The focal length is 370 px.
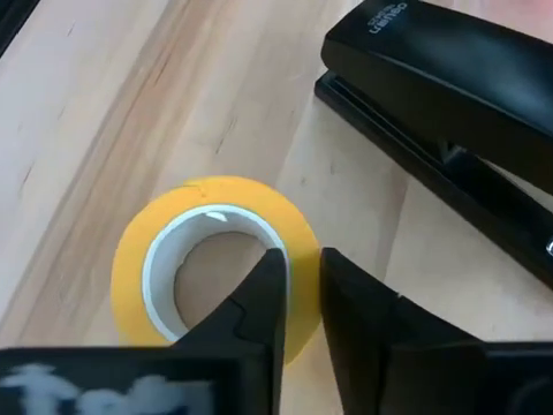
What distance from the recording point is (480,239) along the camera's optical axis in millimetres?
122

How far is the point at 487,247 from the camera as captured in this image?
0.121 metres

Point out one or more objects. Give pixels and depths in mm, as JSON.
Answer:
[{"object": "stapler", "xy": [483, 137], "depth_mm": 97}]

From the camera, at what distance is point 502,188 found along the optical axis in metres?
0.120

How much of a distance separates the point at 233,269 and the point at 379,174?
0.195 feet

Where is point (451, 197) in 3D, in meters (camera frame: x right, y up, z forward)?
(0.057, 0.003, 0.124)

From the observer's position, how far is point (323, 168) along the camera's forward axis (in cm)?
13.2

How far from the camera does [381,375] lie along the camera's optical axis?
0.062 m

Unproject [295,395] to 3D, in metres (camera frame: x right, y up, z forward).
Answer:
(0.006, -0.056, 0.111)

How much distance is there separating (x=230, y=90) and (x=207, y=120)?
0.015 m

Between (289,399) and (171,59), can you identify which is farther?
(171,59)

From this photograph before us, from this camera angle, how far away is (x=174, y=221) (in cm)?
11.0

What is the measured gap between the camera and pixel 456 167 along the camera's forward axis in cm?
12.3

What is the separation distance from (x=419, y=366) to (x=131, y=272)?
0.083 m

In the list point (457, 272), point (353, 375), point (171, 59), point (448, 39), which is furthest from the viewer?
point (171, 59)

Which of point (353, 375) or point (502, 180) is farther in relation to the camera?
point (502, 180)

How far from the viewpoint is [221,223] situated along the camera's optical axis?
11.9cm

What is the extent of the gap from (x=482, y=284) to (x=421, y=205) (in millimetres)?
31
